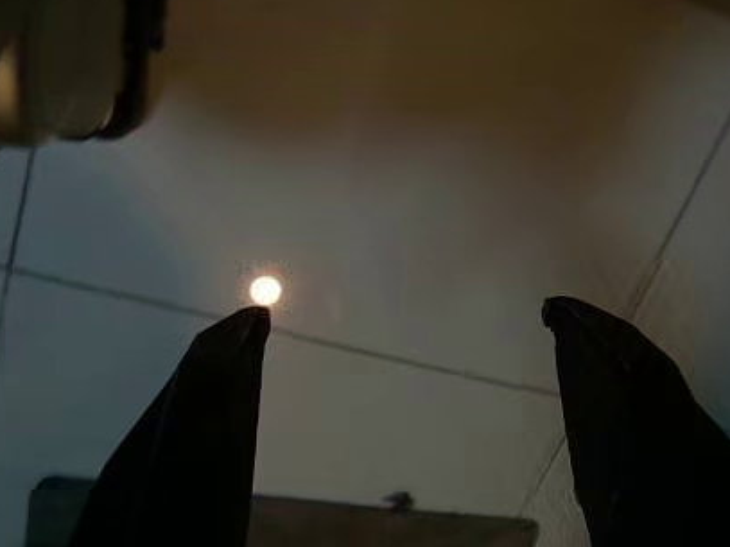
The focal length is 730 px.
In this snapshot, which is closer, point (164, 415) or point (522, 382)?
point (164, 415)

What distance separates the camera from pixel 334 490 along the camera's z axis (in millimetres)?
783

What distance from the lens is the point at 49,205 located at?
600 mm

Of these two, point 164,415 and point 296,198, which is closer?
point 164,415

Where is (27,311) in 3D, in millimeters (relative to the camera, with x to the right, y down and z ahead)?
(-302, 33, 641)

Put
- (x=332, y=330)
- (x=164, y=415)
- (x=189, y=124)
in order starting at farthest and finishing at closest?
(x=332, y=330) → (x=189, y=124) → (x=164, y=415)

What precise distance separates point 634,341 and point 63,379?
670mm

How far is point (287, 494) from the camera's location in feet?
2.55

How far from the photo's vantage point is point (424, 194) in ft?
2.12

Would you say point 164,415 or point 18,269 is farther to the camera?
point 18,269

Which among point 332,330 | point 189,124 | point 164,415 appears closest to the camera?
point 164,415

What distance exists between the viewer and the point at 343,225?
648mm

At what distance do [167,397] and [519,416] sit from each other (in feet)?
2.39

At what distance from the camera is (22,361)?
2.173 feet

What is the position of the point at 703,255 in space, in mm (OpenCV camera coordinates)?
(336, -19, 724)

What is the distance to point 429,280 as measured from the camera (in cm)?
68.8

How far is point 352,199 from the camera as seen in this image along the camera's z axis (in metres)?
0.64

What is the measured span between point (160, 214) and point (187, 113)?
0.305ft

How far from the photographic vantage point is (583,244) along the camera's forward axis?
0.70 meters

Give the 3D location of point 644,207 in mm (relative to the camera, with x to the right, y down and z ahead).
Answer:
(266, -64, 689)

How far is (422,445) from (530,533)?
0.19 m

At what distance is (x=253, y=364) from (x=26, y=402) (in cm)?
66.5

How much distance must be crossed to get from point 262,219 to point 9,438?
331 millimetres
